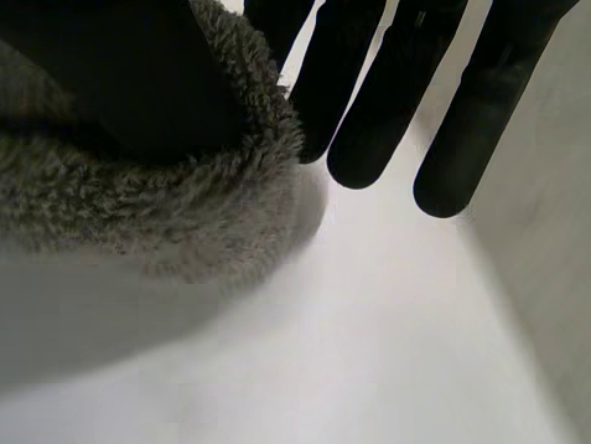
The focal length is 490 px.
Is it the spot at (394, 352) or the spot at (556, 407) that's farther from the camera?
spot at (556, 407)
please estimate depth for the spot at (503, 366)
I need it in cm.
51.9
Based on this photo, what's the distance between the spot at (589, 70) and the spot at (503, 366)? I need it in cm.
34.1
